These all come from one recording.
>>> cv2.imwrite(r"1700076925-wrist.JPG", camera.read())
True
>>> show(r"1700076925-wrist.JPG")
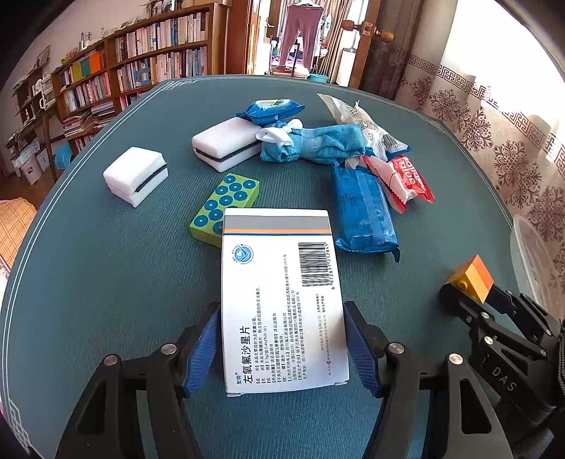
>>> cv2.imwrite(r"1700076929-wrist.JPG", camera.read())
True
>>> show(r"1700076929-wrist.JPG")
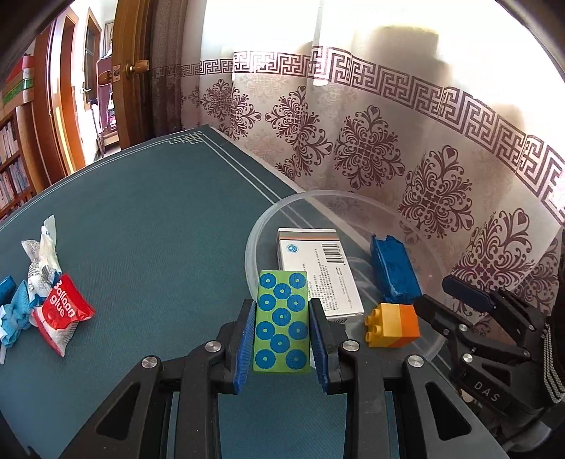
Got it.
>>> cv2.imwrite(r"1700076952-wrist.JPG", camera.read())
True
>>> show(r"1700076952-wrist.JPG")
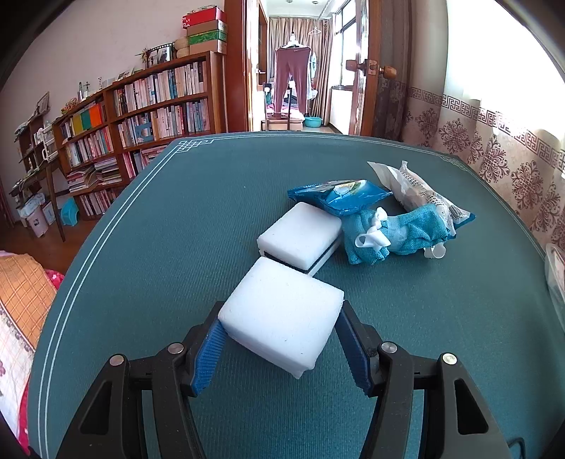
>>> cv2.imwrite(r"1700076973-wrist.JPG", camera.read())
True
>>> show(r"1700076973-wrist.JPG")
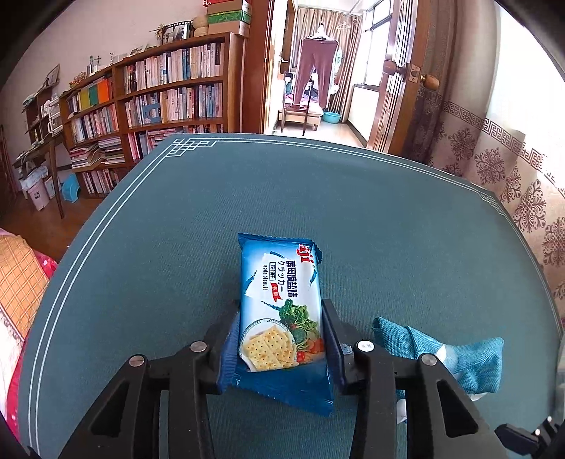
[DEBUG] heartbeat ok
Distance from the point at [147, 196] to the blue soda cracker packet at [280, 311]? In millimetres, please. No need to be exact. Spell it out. Two hundred fifteen millimetres
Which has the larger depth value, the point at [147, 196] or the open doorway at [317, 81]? The open doorway at [317, 81]
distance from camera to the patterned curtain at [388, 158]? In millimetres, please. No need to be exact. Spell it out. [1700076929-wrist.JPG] Two hundred eighty-four millimetres
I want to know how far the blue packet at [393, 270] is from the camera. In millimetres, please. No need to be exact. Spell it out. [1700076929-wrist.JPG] Two hundred nine millimetres
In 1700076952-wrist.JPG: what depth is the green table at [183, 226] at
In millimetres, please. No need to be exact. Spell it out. Two hundred nine millimetres
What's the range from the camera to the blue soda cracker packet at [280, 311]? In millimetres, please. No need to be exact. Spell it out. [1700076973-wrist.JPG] One hundred seven millimetres
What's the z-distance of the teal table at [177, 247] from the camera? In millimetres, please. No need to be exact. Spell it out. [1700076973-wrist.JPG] One hundred seventy-two millimetres
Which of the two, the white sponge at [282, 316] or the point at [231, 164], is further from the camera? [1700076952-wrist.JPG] The point at [231, 164]
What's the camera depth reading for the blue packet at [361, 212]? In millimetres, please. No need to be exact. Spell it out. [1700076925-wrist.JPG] One hundred fifty-three millimetres
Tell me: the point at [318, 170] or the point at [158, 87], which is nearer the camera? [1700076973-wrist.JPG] The point at [318, 170]
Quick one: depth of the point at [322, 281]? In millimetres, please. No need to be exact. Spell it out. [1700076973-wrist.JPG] One hundred sixty-three millimetres
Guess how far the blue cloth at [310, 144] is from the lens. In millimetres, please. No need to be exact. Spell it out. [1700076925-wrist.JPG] One hundred eighty-seven millimetres
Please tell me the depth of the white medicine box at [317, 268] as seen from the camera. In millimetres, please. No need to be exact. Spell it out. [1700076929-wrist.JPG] One hundred ninety-two millimetres
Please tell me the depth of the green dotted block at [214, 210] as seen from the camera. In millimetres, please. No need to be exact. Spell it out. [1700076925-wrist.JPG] One hundred forty-six millimetres
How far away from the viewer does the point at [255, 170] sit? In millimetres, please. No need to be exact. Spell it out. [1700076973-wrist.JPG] Two hundred sixty millimetres
